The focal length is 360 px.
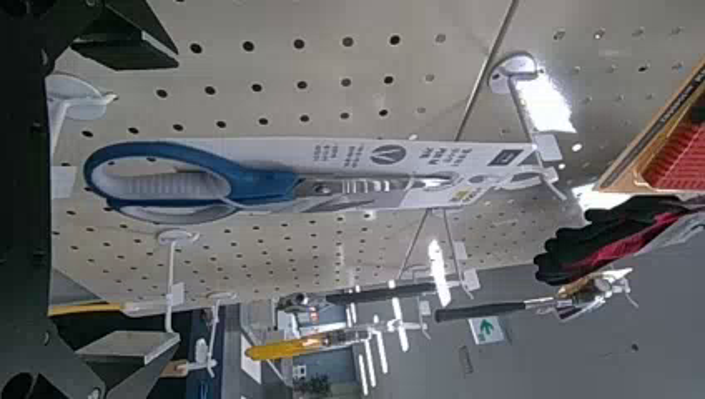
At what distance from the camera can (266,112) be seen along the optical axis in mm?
248

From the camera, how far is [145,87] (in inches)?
8.55

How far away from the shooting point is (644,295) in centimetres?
155.4

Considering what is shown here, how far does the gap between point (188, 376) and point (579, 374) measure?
1904mm

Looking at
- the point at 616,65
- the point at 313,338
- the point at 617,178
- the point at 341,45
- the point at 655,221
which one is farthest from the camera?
the point at 313,338

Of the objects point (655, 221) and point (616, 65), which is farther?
point (655, 221)

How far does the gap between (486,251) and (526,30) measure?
1.213 ft

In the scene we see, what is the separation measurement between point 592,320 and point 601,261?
1.77 m

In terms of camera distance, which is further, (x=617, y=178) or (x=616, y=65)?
(x=616, y=65)

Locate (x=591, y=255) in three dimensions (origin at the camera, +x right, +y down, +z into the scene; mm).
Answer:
(241, 53, 366)

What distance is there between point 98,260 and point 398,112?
1.123 ft

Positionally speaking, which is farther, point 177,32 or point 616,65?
point 616,65

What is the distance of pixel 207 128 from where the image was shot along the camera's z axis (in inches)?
9.90

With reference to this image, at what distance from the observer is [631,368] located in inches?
62.52

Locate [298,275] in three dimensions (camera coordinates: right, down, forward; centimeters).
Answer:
(-7.7, 9.8, 49.4)

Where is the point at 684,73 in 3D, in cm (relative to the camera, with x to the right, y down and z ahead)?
(25.9, -10.2, 28.2)

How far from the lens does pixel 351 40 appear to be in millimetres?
213

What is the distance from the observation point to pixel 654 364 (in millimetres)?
1487

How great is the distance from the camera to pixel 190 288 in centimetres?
47.1

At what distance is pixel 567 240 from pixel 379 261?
23.3 centimetres

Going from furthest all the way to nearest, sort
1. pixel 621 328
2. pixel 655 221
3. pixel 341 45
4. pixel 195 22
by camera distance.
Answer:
pixel 621 328
pixel 655 221
pixel 341 45
pixel 195 22

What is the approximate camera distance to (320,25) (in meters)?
0.20

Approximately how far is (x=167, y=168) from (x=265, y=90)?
111mm
